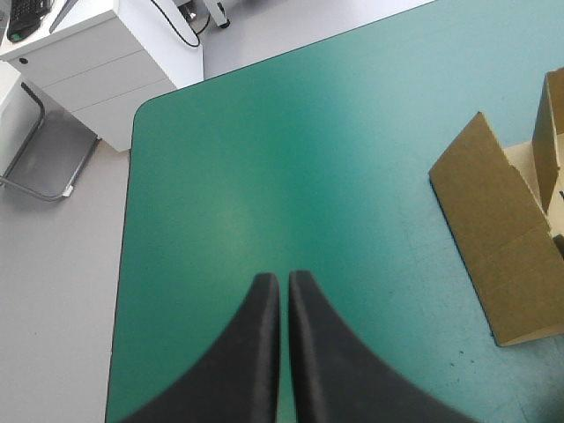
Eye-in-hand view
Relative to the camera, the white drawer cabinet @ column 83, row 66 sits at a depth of 132 centimetres.
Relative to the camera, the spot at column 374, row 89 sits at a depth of 55 centimetres.
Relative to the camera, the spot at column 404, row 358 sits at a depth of 40 centimetres.
